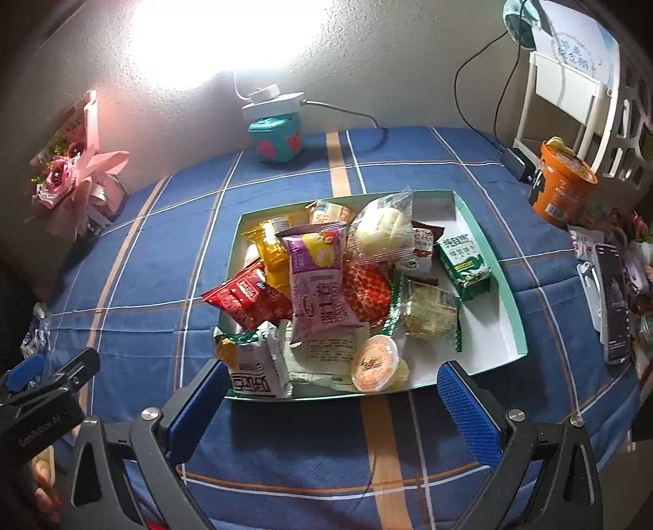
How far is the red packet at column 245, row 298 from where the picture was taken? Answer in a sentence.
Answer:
It's roughly 21.9 centimeters from the lens.
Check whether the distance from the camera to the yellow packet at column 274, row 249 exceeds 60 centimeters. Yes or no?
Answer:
no
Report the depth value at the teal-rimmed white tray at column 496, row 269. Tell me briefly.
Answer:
22.8 centimeters, roughly.
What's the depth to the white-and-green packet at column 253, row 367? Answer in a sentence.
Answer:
It's about 18.2 centimeters away.
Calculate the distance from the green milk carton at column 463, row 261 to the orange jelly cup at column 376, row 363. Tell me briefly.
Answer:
Looks like 14.1 centimeters.
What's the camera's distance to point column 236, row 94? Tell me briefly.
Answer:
Around 35.6 centimeters.
